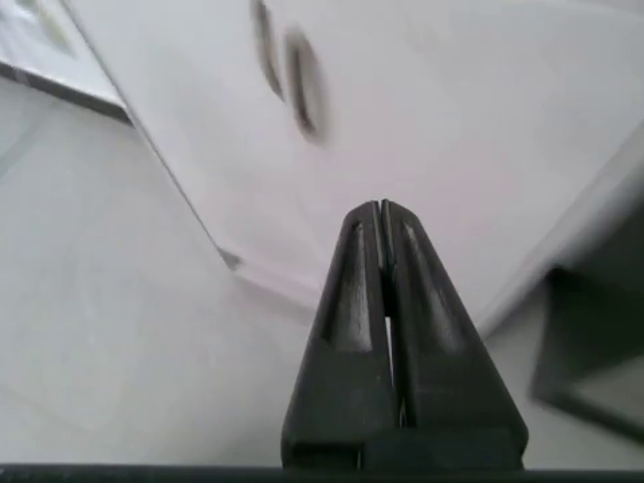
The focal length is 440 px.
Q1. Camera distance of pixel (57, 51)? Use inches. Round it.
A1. 48 inches

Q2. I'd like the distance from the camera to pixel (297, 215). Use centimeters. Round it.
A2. 68 centimeters

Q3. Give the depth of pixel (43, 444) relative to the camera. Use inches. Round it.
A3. 40 inches

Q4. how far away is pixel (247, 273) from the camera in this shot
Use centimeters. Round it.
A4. 111 centimeters

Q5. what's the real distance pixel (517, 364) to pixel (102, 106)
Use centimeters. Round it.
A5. 135 centimeters

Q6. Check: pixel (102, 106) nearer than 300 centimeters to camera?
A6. Yes

